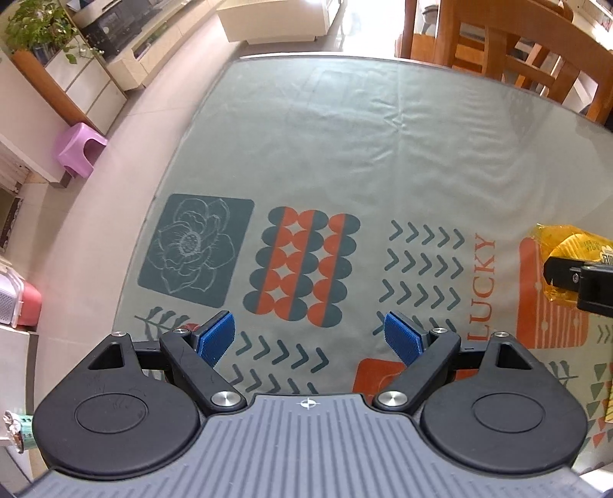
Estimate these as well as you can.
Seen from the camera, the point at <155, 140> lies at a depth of 135 cm.
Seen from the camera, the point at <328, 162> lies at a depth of 25 cm.
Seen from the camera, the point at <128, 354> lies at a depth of 7 cm.
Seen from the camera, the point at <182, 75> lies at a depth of 156 cm.
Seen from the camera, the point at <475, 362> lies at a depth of 8 cm.
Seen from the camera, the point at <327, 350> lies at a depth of 20 cm.
